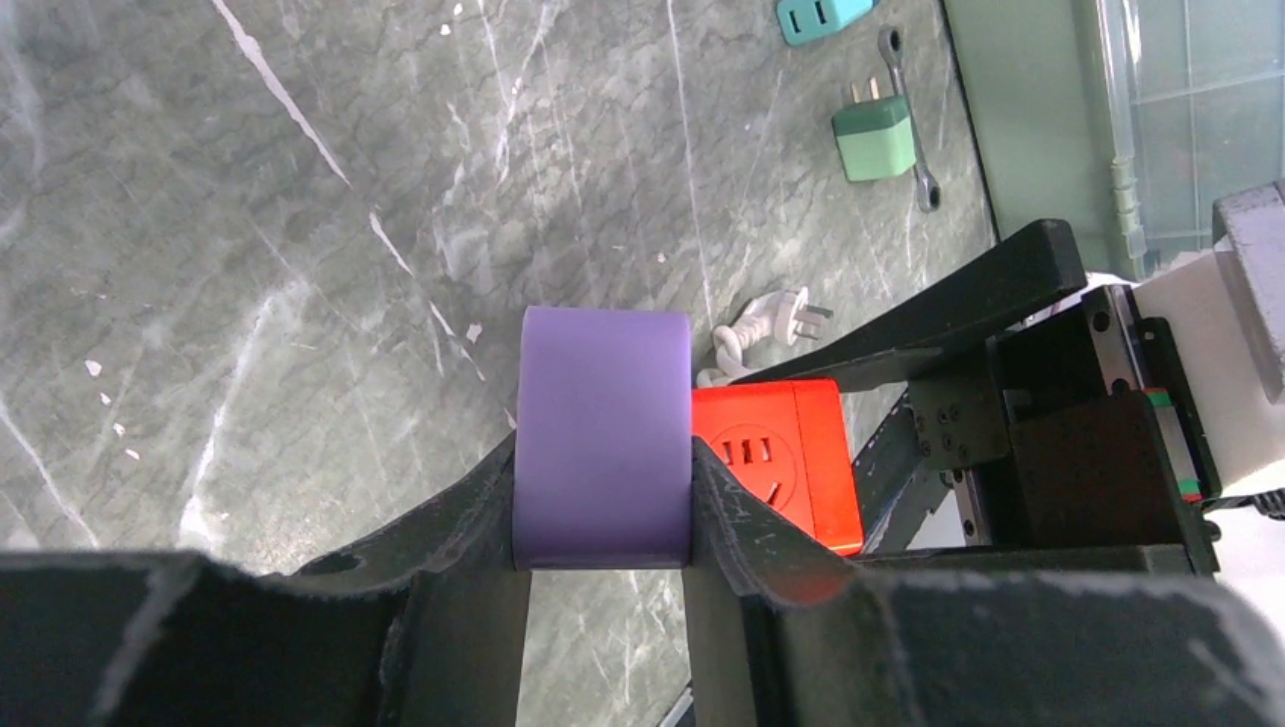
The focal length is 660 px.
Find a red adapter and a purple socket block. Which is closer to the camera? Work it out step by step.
Red adapter: pixel (769, 424), depth ≈ 21.5 cm
Purple socket block: pixel (603, 385), depth ≈ 12.2 cm
Compare the depths: 12.2 < 21.5
Closer to the camera: purple socket block
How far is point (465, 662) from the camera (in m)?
0.081
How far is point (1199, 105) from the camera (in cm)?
42.4
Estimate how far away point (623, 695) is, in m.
0.362
